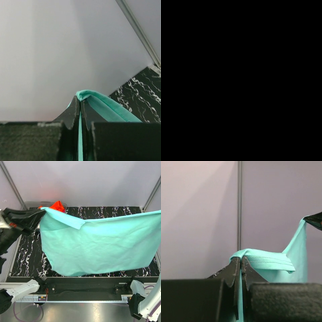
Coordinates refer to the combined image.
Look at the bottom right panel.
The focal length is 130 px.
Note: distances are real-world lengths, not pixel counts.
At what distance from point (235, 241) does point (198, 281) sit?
115.3cm

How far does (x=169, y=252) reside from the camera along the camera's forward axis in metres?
0.736

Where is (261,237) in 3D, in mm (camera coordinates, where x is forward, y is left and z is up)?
(1053, -160, 34)

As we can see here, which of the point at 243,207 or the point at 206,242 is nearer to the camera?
the point at 206,242

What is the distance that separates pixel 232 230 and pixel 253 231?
175mm

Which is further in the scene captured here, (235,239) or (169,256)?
(235,239)

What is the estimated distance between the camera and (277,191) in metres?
0.864

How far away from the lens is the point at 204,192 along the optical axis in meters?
0.793

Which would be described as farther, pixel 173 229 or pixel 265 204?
pixel 265 204

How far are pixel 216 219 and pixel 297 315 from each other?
0.942 metres

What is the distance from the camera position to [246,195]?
103.1cm

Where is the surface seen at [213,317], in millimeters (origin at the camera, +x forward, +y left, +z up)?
(31, 7, -18)

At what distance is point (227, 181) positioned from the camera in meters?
0.917

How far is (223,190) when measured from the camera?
0.910m

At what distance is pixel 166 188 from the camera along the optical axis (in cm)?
62.9

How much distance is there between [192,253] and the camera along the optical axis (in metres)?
0.866

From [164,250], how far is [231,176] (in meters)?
0.659
